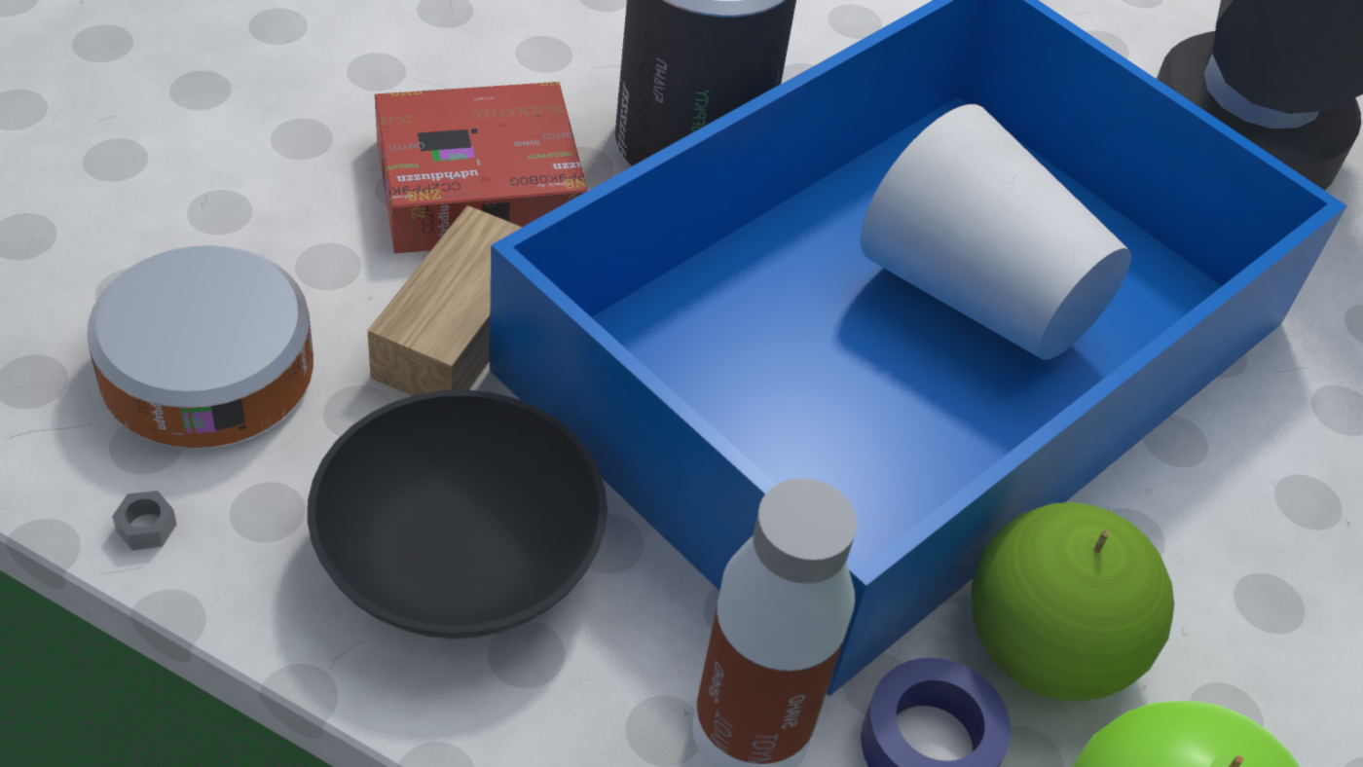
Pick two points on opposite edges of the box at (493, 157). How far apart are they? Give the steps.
Real span: about 8.7 cm
Opposite edges: (383, 175), (575, 145)
Span in the image = sqrt((575 - 383)^2 + (175 - 145)^2) = 194 px
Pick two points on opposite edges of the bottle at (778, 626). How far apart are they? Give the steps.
Real span: about 4.1 cm
Opposite edges: (716, 613), (843, 640)
Span in the image = sqrt((843 - 716)^2 + (640 - 613)^2) = 130 px
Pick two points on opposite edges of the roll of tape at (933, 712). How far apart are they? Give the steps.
Real span: about 5.1 cm
Opposite edges: (866, 712), (1007, 712)
Span in the image = 1007 - 866 = 141 px
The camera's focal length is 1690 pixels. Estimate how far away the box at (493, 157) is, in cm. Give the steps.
Distance = focal length * real span / span in the image = 1690 * 8.7 / 194 = 75.8 cm
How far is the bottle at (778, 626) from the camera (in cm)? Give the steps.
Distance = focal length * real span / span in the image = 1690 * 4.1 / 130 = 53.3 cm
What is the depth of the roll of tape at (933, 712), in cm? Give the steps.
Distance = focal length * real span / span in the image = 1690 * 5.1 / 141 = 61.1 cm
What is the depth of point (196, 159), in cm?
76.9
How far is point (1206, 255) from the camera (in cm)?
77.5
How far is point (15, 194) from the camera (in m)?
0.744
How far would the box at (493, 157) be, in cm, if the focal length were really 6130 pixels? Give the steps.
Distance = focal length * real span / span in the image = 6130 * 8.7 / 194 = 274.9 cm
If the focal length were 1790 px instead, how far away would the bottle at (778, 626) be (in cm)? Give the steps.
Distance = focal length * real span / span in the image = 1790 * 4.1 / 130 = 56.5 cm
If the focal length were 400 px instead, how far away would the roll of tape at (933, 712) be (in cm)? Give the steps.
Distance = focal length * real span / span in the image = 400 * 5.1 / 141 = 14.5 cm
